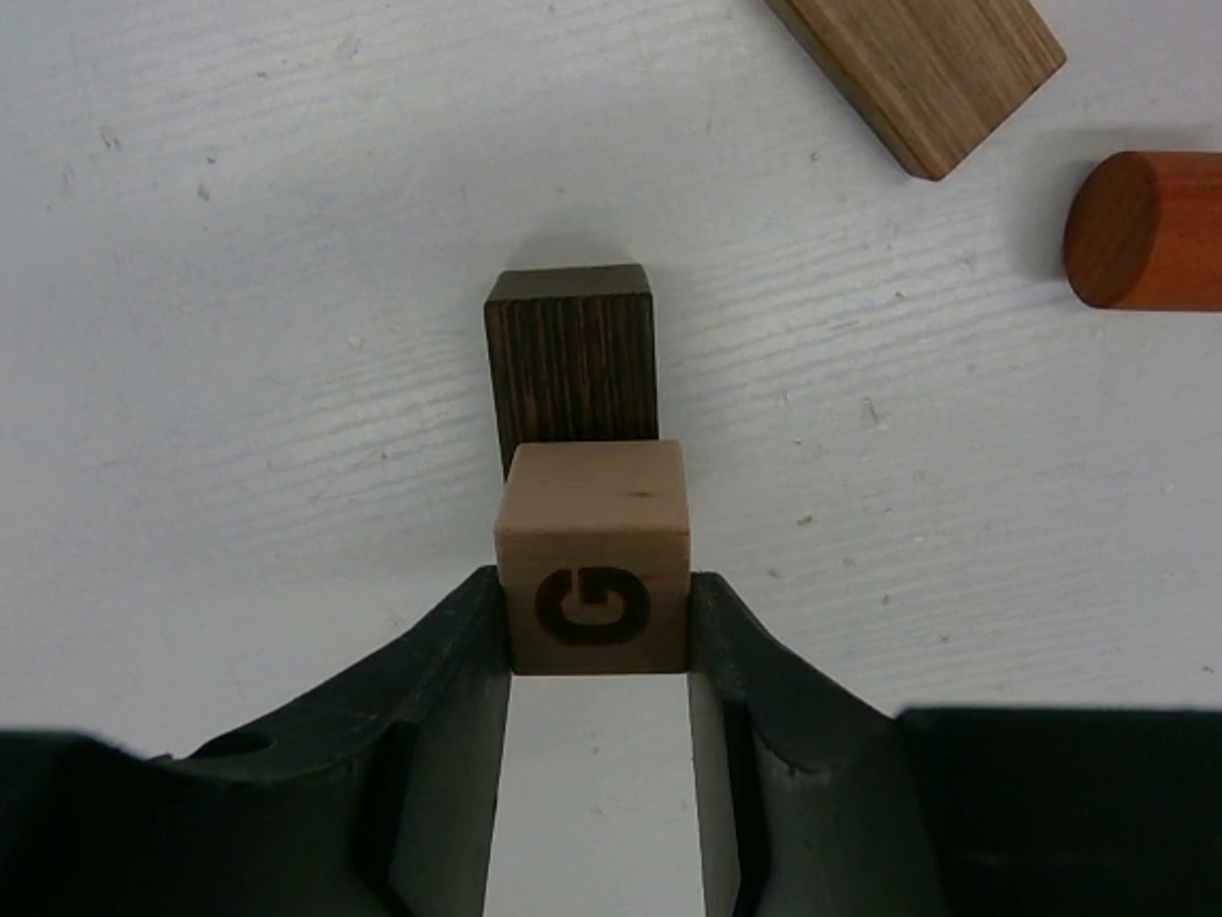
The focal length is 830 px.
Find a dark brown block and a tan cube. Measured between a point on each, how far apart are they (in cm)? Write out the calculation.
Dark brown block: at (570, 333), depth ≈ 14.5 cm
Tan cube: at (593, 525), depth ≈ 12.8 cm
Gap in the image plane ≈ 3.3 cm
Depth gap = 14.5 − 12.8 = 1.7 cm
Distance = √(gap in the image plane² + depth gap²) = √(3.3² + 1.7²) = 3.7 cm
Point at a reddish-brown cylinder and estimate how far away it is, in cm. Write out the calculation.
Pixel: (1167, 229)
Edges: (1185, 154), (1185, 310)
Span in pixels = 310 − 154 = 156 px
True span ≈ 2.8 cm
Distance = focal length × true span / span in pixels = 830 × 2.8 / 156 = 14.9 cm
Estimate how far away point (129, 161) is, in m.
0.157
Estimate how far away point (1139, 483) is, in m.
0.197
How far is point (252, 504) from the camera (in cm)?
18.7
